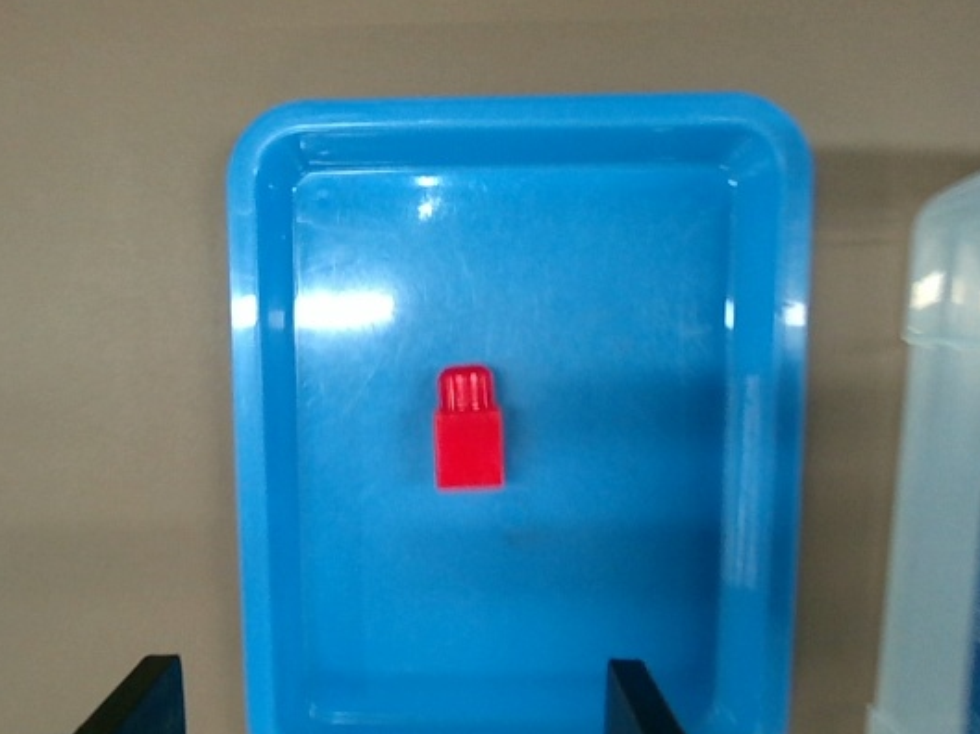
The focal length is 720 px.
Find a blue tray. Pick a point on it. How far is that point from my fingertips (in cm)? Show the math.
Where the fingertips would meet: pixel (394, 702), depth ≈ 16.4 cm
Blue tray: pixel (604, 251), depth ≈ 35.1 cm
Ahead = object depth - fingertip depth = 35.1 - 16.4 = 18.7 cm
Right of the fingertips ≈ 9.1 cm
Down from the fingertips ≈ -15.0 cm
Straight-line distance = sqrt(ahead^2 + right^2 + down^2) = sqrt(18.7^2 + 9.1^2 + (-15.0)^2) = 25.6 cm
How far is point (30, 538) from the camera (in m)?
0.374
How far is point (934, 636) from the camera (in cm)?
33.3
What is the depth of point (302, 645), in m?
0.375
